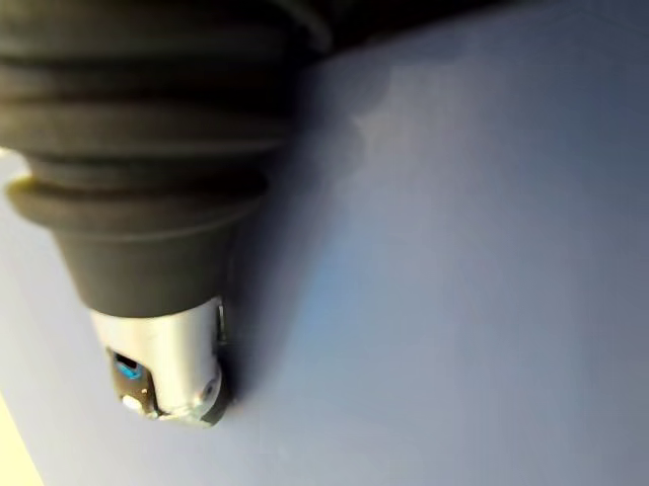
Nearer to camera: the point at (432, 267), or the point at (51, 145)?
Options: the point at (432, 267) | the point at (51, 145)
-> the point at (51, 145)
what depth is the point at (62, 170) at
Options: 3 cm | 9 cm | 4 cm | 6 cm
-> 6 cm
Need the farther of the point at (150, 394) and the point at (164, 145) from the camera.
Options: the point at (150, 394) | the point at (164, 145)
-> the point at (150, 394)
Estimate the distance that separates the point at (58, 138) and the point at (432, 267).
Options: 12 cm | 21 cm
-> 12 cm
For this image, determine the depth of the point at (58, 138).
Options: 10 cm | 6 cm | 2 cm | 3 cm
-> 6 cm
